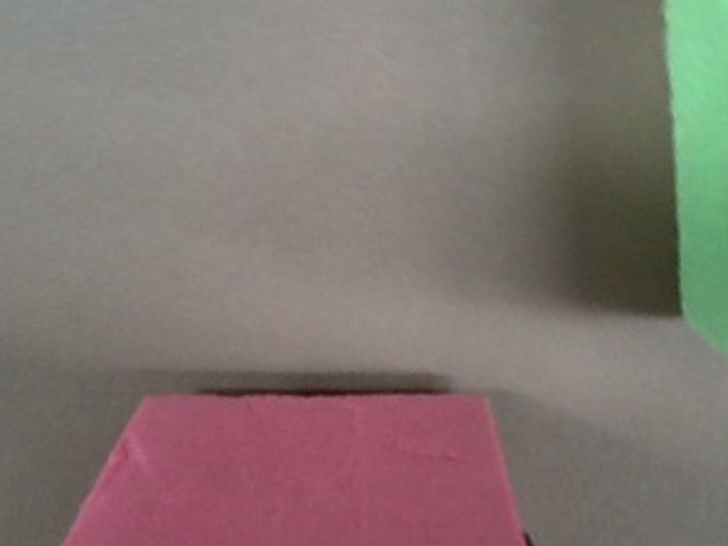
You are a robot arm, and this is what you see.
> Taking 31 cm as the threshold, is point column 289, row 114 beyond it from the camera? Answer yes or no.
No.
